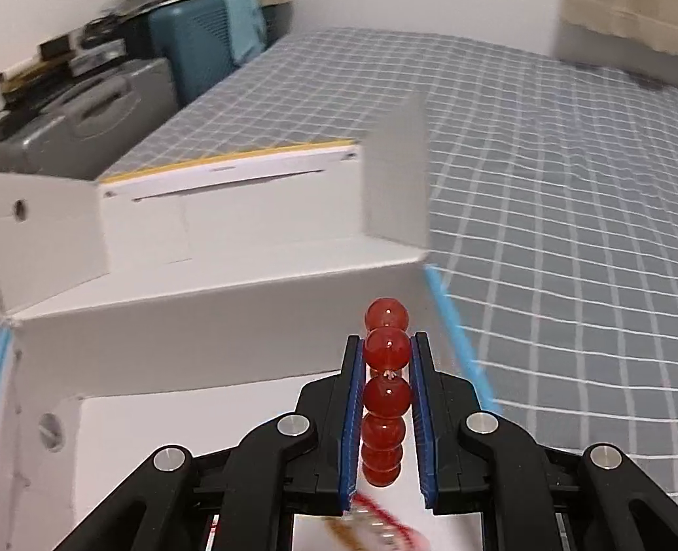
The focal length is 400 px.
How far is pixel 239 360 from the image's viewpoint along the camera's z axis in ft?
1.03

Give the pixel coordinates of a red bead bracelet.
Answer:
(385, 400)

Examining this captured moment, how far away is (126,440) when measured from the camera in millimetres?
301

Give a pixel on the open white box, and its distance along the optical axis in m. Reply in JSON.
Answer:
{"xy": [231, 309], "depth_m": 0.272}

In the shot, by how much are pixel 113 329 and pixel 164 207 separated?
23.5 cm

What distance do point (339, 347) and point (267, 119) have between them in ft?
1.96

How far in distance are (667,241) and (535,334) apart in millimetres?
328

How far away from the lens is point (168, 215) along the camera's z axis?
1.518 feet

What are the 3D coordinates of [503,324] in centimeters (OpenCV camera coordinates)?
(16.1, 5.0, 37.3)

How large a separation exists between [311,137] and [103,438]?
1.931 ft

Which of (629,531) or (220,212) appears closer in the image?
(629,531)

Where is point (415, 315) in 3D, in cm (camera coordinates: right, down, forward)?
(5.8, 3.1, 30.3)

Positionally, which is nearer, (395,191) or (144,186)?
(395,191)

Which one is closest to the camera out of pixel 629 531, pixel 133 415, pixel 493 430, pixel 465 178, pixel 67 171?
pixel 629 531

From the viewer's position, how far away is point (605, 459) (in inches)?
2.18

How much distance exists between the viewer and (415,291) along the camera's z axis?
286 mm

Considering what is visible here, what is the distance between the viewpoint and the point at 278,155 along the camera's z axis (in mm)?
467

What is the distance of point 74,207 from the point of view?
1.249 feet

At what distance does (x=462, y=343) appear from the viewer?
22.5cm
